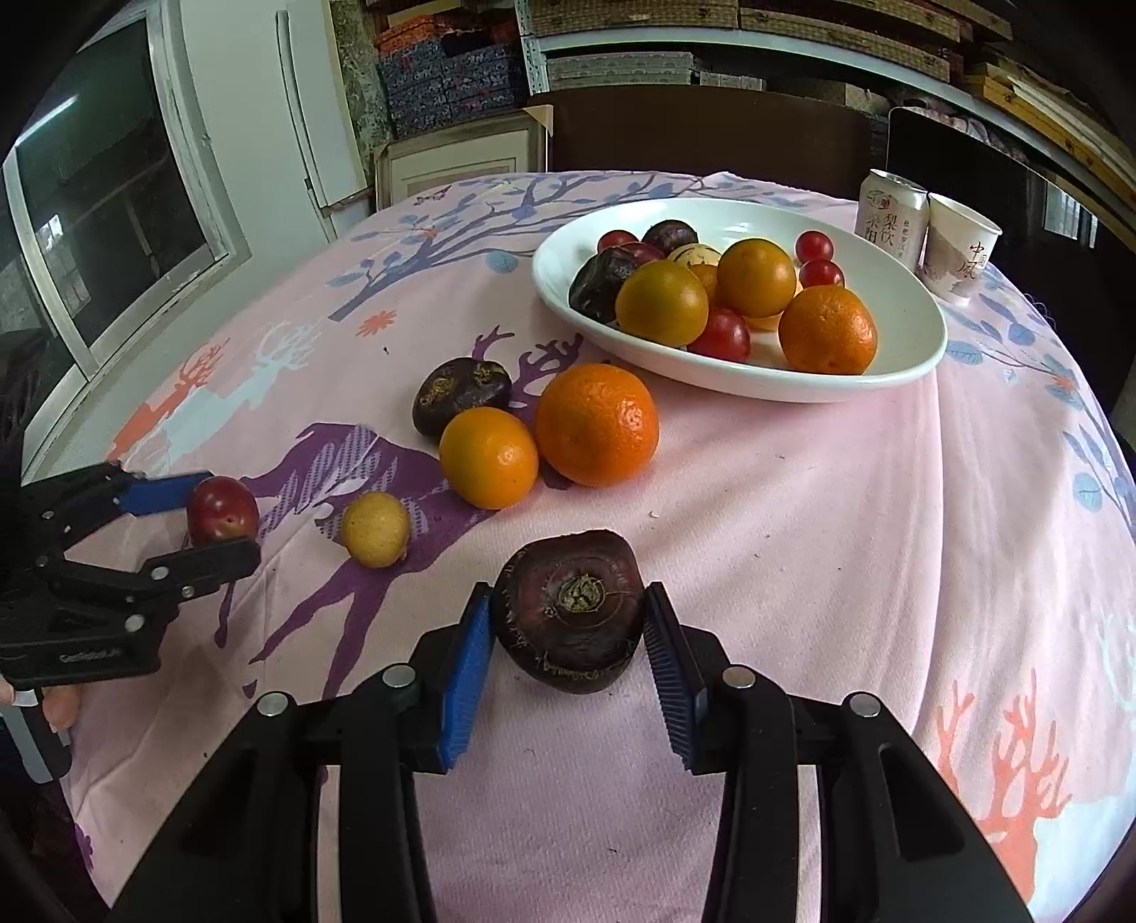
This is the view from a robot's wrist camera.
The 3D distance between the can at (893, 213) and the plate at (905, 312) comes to 0.11 m.
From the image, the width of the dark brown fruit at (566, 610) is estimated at 0.04 m.
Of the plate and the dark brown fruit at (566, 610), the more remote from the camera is the plate.
